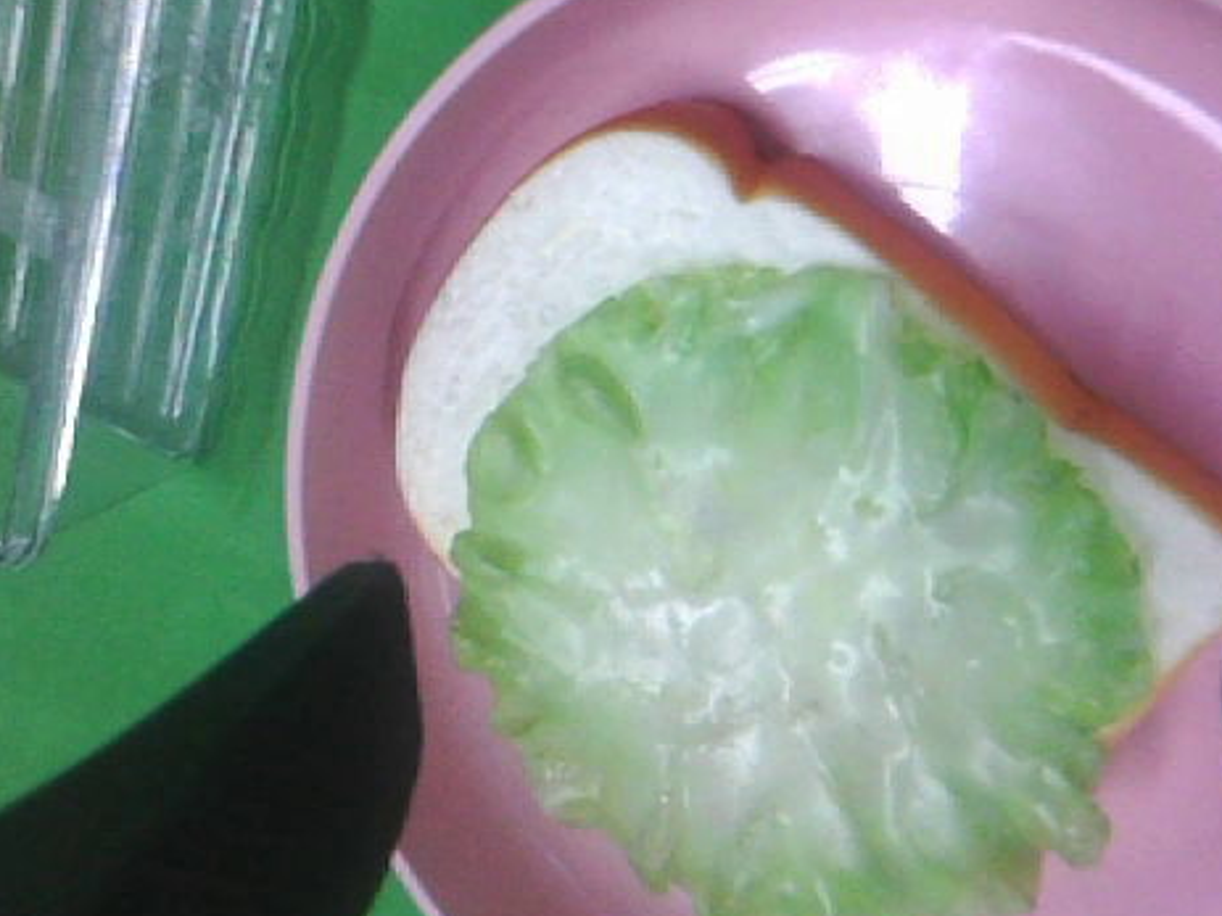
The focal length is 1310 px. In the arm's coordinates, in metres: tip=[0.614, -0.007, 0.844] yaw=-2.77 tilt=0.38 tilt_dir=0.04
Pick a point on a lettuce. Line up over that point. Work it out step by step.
Lettuce: at (798, 640)
Spot straight below the gripper: (989, 372)
Gap right in the image ≈ -0.028 m
Gap up in the image ≈ -0.048 m
Image right, in the arm's axes = (cos(yaw), sin(yaw)) = (cos(-2.77), sin(-2.77)) = (-0.932, -0.363)
Image up, in the arm's axes = (-sin(yaw), cos(yaw)) = (0.363, -0.932)
Move = gap right · image right + gap up · image up = -0.028 · (-0.932, -0.363) + (-0.048) · (0.363, -0.932) = (0.009, 0.055) m
New position = tip + move = (0.614, -0.007) + (0.009, 0.055) = (0.623, 0.048) m
Length of the move = √(0.009² + 0.055²) = 0.056 m
Lined up to begin with (within 0.02 m)? 0.056 ≥ 0.02, so no
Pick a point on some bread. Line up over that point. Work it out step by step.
Bread: at (574, 252)
Spot straight below the gripper: (989, 372)
Gap right in the image ≈ -0.075 m
Gap up in the image ≈ 0.011 m
Image right, in the arm's axes = (cos(yaw), sin(yaw)) = (cos(-2.77), sin(-2.77)) = (-0.932, -0.363)
Image up, in the arm's axes = (-sin(yaw), cos(yaw)) = (0.363, -0.932)
Move = gap right · image right + gap up · image up = -0.075 · (-0.932, -0.363) + 0.011 · (0.363, -0.932) = (0.074, 0.017) m
New position = tip + move = (0.614, -0.007) + (0.074, 0.017) = (0.688, 0.010) m
Length of the move = √(0.074² + 0.017²) = 0.076 m
Lined up to begin with (within 0.02 m)? 0.076 ≥ 0.02, so no
